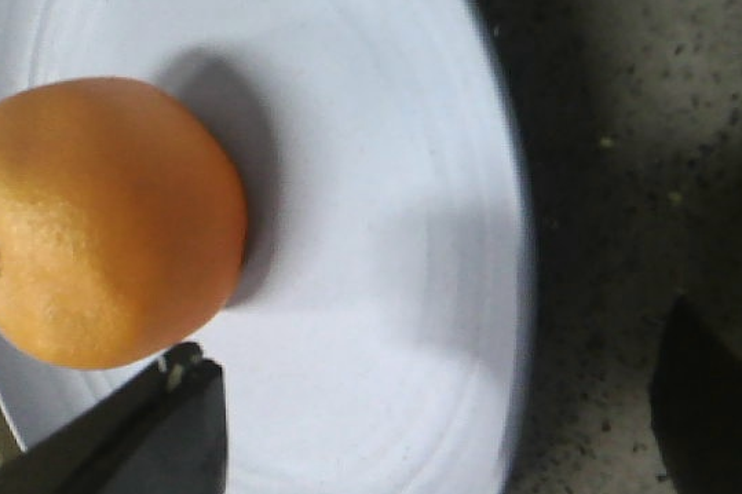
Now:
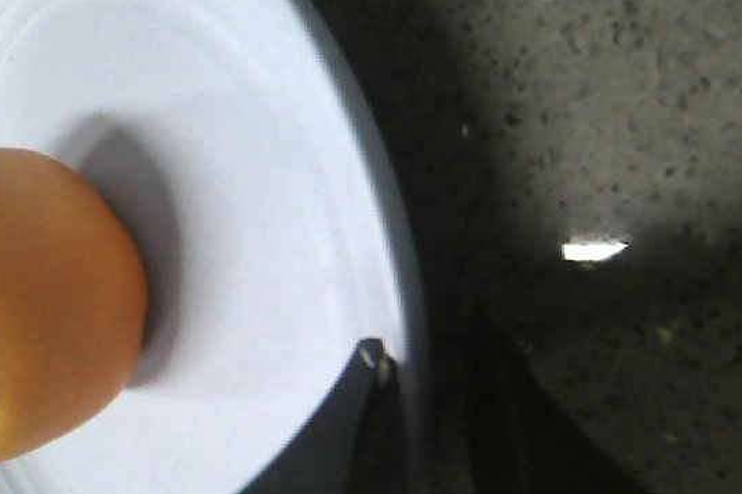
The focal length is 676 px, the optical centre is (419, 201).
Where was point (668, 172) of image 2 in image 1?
[677, 50]
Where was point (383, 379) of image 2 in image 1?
on the gripper
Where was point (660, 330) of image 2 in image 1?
[671, 193]
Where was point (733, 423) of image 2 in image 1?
[737, 269]
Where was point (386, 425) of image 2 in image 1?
on the gripper
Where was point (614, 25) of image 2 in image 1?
out of view
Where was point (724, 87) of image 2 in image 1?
out of view
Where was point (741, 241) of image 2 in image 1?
out of view
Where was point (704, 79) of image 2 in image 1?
out of view
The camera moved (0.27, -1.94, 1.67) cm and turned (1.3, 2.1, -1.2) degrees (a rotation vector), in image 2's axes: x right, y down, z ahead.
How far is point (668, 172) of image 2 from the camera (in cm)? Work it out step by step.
Match in image 1: (677, 50)
Lens distortion: small
With the camera's turn undone = (677, 50) rotated by (-1.3, -2.1, 1.2) degrees = (651, 73)
Disparity in y = 73 - 172 = -99 px
Pixels from centre = 73 - 201 = -128 px
Depth = (focal length * move down - pixels from centre * move ahead) / disparity = (676 * (-1.94) - (-128) * 1.67) / (-99) = (-1311.44 - (-213.76)) / (-99) = -1097.68 / (-99) = 11.1 cm
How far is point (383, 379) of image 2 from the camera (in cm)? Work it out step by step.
Match in image 1: it moves with the camera, so can't triangulate
Estimated depth ≈ 9.6 cm
